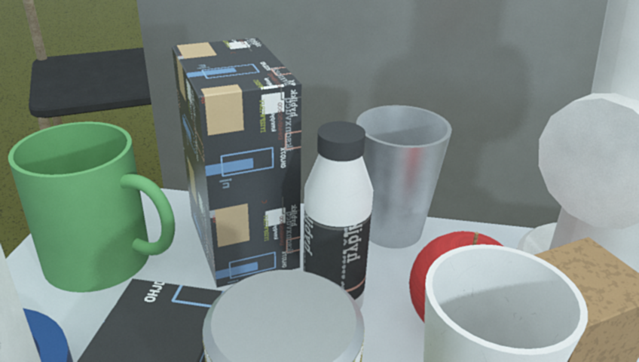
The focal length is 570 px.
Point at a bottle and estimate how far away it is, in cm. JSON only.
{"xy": [338, 209], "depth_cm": 35.8}
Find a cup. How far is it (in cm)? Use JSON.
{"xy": [402, 170], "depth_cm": 42.9}
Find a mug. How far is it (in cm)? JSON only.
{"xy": [87, 206], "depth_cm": 39.1}
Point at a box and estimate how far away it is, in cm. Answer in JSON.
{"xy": [241, 155], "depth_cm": 38.3}
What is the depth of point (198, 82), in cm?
36.8
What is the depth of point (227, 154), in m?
0.378
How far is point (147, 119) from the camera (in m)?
2.487
